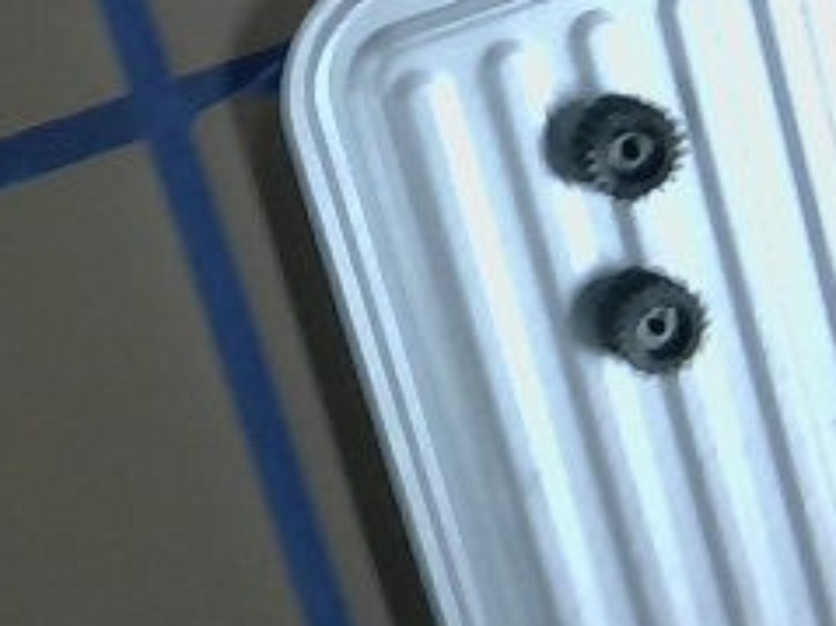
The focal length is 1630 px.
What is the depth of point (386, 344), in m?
0.334
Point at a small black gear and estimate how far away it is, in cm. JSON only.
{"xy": [613, 141], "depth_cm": 32.9}
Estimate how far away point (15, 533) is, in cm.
33.9
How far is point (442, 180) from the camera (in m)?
0.331
